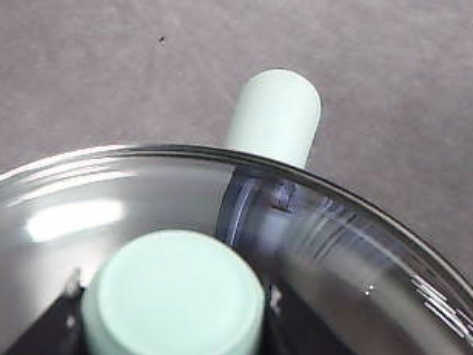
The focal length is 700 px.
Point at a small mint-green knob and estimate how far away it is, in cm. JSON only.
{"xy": [171, 307], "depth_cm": 10.3}
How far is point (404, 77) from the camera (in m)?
0.471
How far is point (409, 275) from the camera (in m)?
0.167
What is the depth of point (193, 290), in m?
0.106
